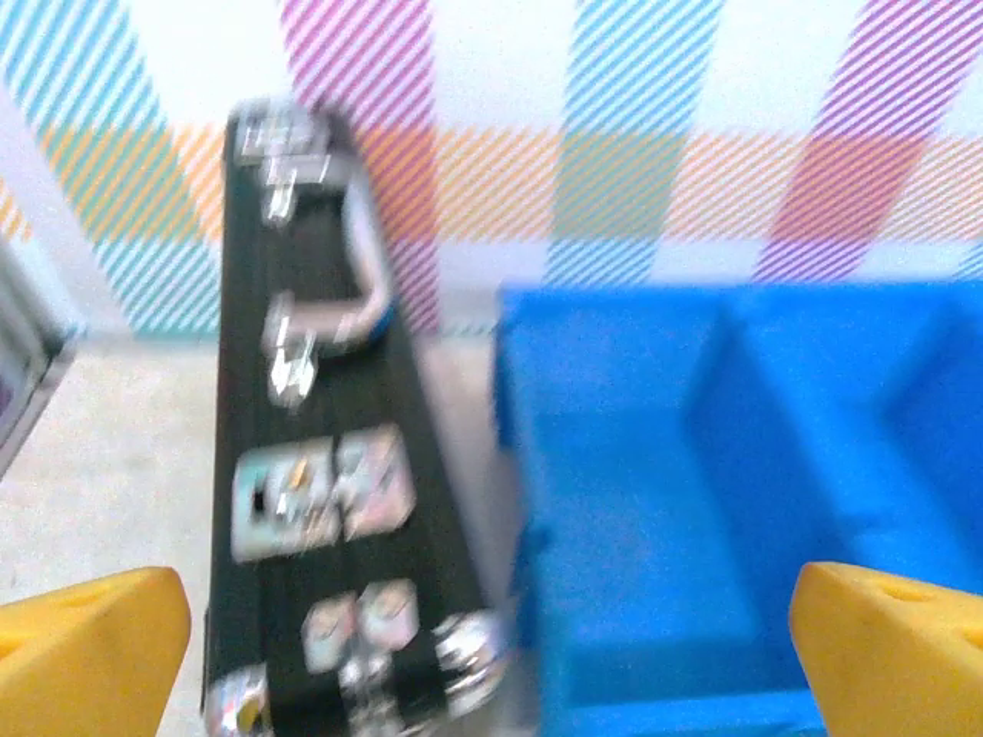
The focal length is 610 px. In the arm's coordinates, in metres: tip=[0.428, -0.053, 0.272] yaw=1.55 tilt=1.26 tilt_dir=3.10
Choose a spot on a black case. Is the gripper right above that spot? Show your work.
Black case: pixel (307, 461)
Where the gripper would land: (475, 704)
Error right in the picture ≈ -0.043 m
Error up in the picture ≈ 0.052 m
Picture right, in the arm's axes = (cos(yaw), sin(yaw)) = (cos(1.55), sin(1.55)) = (0.021, 1.000)
Picture up, in the arm's axes = (-sin(yaw), cos(yaw)) = (-1.000, 0.021)
Move = error right × picture right + error up × picture up = -0.043 × (0.021, 1.000) + 0.052 × (-1.000, 0.021) = (-0.053, -0.042) m
New position = tip + move = (0.428, -0.053) + (-0.053, -0.042) = (0.375, -0.095) m
Distance to move = √((-0.053)² + (-0.042)²) = 0.068 m
Lined up (within 0.02 m)? 0.068 ≥ 0.02, so no
